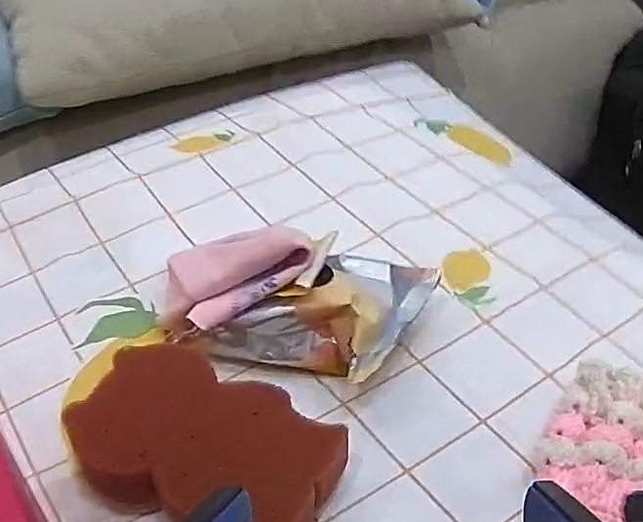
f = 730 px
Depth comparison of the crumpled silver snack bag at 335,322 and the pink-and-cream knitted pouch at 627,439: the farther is the crumpled silver snack bag.
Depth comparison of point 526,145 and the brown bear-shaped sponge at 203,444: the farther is point 526,145.
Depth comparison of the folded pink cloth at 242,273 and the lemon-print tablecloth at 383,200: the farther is the lemon-print tablecloth.
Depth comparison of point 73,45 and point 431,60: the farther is point 431,60.
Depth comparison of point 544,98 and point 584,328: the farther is point 544,98.
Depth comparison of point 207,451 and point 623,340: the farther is point 623,340.
